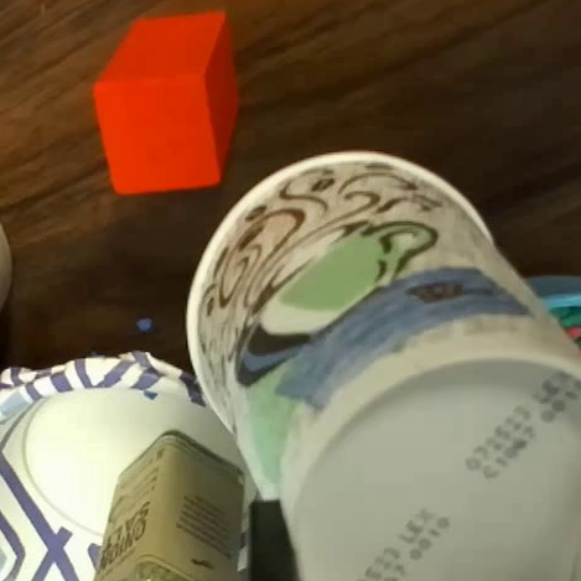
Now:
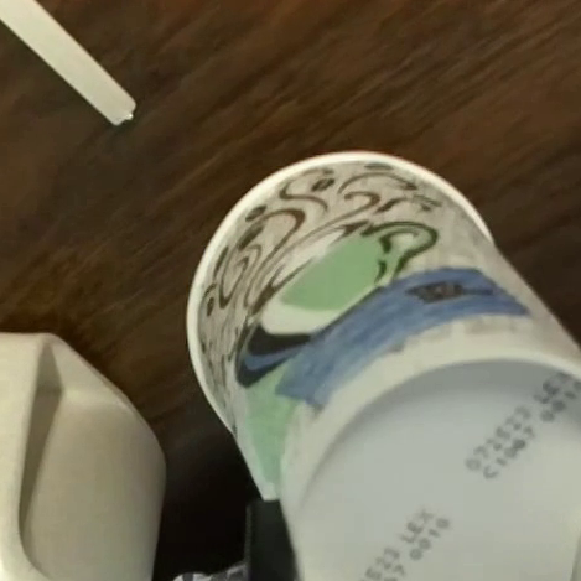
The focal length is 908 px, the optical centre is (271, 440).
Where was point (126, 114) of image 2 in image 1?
out of view
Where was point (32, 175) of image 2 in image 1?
out of view
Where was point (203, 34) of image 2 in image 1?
out of view
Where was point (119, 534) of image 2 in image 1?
out of view
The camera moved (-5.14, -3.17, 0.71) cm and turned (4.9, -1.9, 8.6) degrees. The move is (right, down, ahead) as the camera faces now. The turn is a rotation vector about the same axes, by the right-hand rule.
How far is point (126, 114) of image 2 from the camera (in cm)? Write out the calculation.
In image 1: out of view, so can't triangulate
Estimated depth ≈ 25.9 cm
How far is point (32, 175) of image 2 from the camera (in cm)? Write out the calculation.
In image 1: out of view, so can't triangulate
Estimated depth ≈ 27.0 cm
